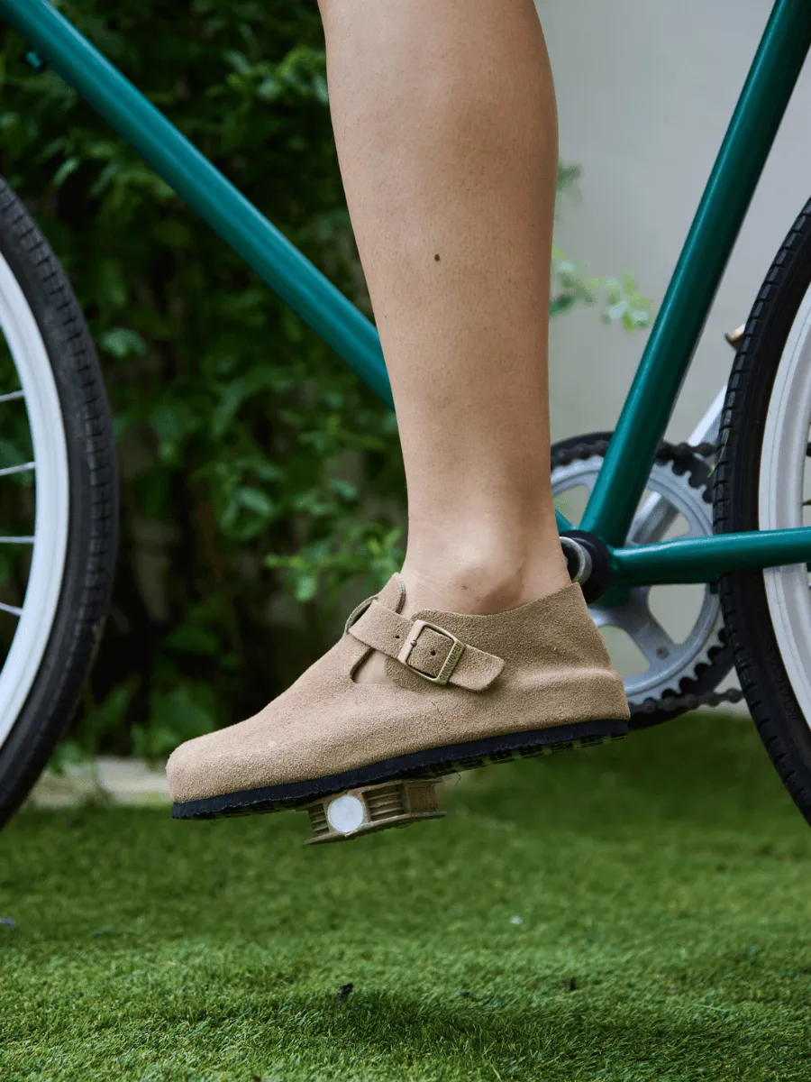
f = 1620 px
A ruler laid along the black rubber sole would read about 255 mm.
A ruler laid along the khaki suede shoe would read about 250 mm.
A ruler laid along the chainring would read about 195 mm.
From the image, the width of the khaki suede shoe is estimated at 107 mm.
